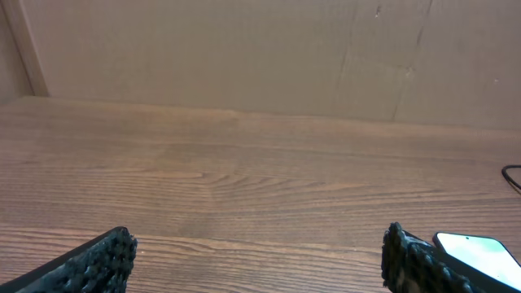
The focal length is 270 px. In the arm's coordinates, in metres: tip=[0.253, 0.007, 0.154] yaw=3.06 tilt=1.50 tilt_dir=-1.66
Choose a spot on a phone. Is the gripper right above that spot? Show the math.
Phone: pixel (478, 251)
Going straight down, the gripper lands: below the image
Offset right in the image ≈ 0.260 m
Offset up in the image ≈ 0.133 m
Image right, in the arm's axes = (cos(yaw), sin(yaw)) = (cos(3.06), sin(3.06)) = (-0.997, 0.082)
Image up, in the arm's axes = (-sin(yaw), cos(yaw)) = (-0.082, -0.997)
Move = offset right · image right + offset up · image up = 0.260 · (-0.997, 0.082) + 0.133 · (-0.082, -0.997) = (-0.270, -0.111) m
Target = tip + move = (0.253, 0.007) + (-0.270, -0.111) = (-0.017, -0.104) m
Length of the move = √((-0.270)² + (-0.111)²) = 0.292 m
Lined up (within 0.02 m)? 0.292 ≥ 0.02, so no
